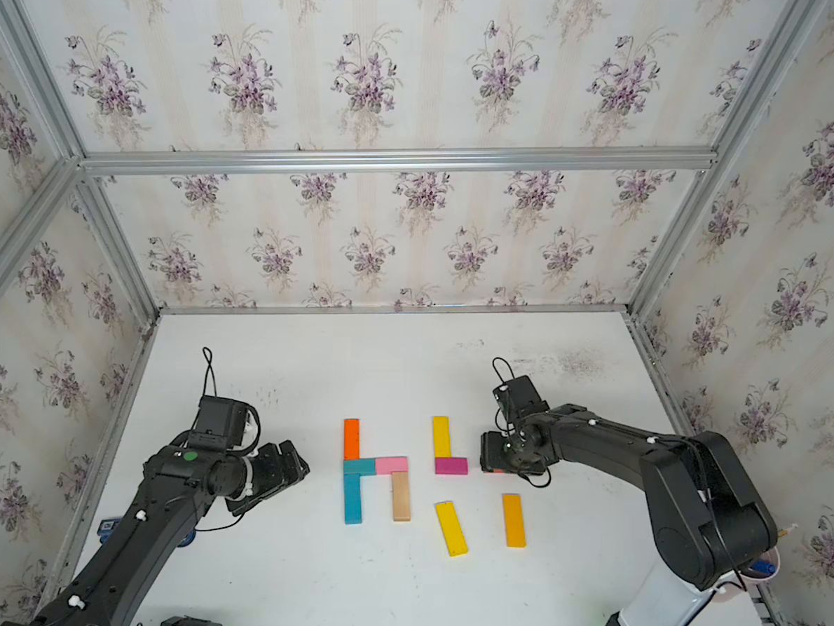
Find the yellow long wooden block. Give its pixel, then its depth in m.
(455, 545), 0.875 m
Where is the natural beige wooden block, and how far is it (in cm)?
(401, 482), 93.9 cm
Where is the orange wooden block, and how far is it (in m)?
(352, 426), 1.013 m
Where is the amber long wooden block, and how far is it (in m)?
(516, 527), 0.891 m
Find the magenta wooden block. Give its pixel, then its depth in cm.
(442, 465), 96.6 cm
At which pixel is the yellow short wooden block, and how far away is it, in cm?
(442, 429), 101.1 cm
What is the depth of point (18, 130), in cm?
82.1
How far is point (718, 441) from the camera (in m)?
0.516
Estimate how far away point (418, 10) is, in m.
0.809
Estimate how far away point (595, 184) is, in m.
1.041
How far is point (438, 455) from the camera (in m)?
0.978
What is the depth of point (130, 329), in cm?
119.6
